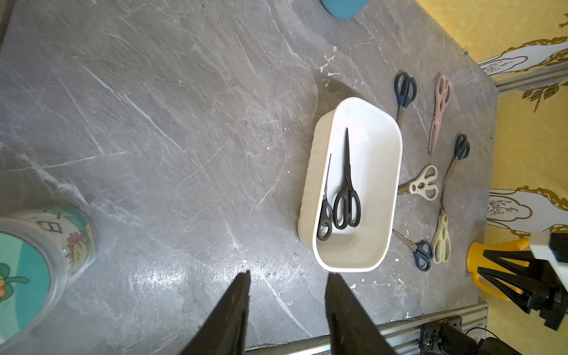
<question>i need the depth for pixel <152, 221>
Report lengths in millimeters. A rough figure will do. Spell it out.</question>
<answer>two hundred thirty-six millimetres</answer>
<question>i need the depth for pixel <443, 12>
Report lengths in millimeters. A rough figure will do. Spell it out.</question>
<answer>five hundred twenty-two millimetres</answer>
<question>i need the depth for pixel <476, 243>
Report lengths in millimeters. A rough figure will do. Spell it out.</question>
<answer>six hundred twenty-two millimetres</answer>
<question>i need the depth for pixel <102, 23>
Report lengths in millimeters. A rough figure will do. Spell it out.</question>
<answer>two hundred thirteen millimetres</answer>
